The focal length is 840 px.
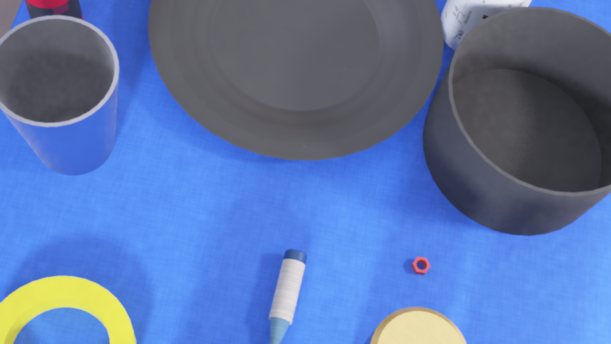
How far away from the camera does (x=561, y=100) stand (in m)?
0.77

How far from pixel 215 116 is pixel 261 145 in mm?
47

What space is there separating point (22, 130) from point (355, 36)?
1.036 ft

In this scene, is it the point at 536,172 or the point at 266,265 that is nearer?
the point at 266,265

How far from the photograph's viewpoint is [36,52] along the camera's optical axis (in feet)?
2.09

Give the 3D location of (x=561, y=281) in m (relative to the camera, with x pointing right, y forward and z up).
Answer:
(0.214, 0.698, -0.091)

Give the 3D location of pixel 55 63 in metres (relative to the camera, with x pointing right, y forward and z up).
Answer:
(-0.196, 0.655, 0.085)

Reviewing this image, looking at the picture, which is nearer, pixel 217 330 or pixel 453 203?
pixel 217 330

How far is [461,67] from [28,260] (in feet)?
1.30

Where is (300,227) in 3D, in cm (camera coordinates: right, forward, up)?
(-0.4, 69.1, -4.6)

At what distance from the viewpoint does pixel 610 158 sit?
72.6 centimetres

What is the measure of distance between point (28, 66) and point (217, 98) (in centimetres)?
15.9

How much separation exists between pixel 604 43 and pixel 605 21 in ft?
0.43

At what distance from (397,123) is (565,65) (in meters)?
0.16

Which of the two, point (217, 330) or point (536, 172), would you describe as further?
point (536, 172)

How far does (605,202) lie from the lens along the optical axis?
73.3 centimetres

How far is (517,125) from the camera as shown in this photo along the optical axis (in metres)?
0.75

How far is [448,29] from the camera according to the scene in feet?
2.50

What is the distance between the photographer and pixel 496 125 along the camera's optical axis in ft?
2.45

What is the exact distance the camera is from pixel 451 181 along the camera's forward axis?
27.27 inches

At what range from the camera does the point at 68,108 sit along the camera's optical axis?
707 mm
